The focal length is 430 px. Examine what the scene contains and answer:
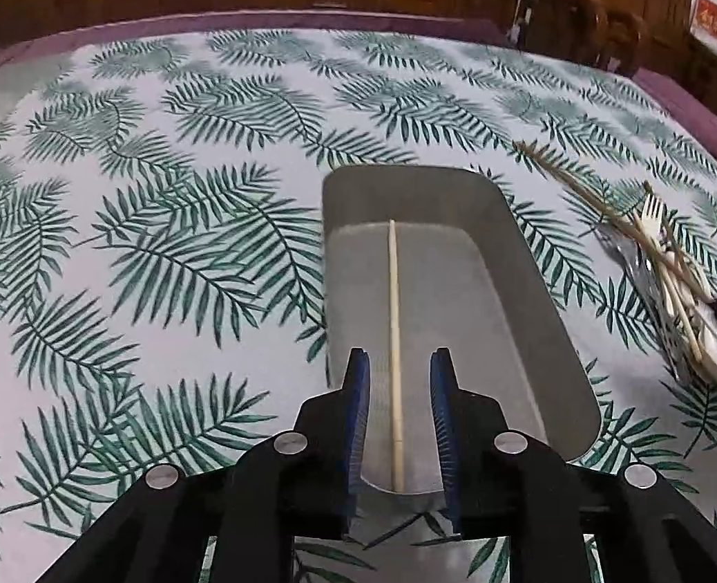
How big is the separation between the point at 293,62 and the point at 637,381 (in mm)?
551

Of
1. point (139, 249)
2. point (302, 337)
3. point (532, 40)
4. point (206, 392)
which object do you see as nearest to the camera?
point (206, 392)

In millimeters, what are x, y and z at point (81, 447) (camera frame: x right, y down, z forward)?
(-159, 91, 193)

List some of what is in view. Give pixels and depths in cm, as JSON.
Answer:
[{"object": "metal tray", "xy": [492, 284], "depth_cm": 28.9}]

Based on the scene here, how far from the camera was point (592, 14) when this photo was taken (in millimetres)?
679

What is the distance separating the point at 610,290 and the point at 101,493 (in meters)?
0.378

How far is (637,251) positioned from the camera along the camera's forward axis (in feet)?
1.047

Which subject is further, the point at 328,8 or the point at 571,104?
the point at 328,8

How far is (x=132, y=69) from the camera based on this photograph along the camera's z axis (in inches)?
19.60

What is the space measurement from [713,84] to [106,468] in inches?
73.20

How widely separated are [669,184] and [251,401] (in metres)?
0.530

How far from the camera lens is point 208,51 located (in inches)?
21.28

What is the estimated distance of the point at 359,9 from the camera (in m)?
1.110

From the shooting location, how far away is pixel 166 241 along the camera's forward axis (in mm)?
296

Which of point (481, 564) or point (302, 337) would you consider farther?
point (302, 337)

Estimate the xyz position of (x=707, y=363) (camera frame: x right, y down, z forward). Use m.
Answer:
(0.252, 0.060, 0.230)

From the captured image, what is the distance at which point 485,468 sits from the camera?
0.225 feet

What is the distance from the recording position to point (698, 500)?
0.186 metres
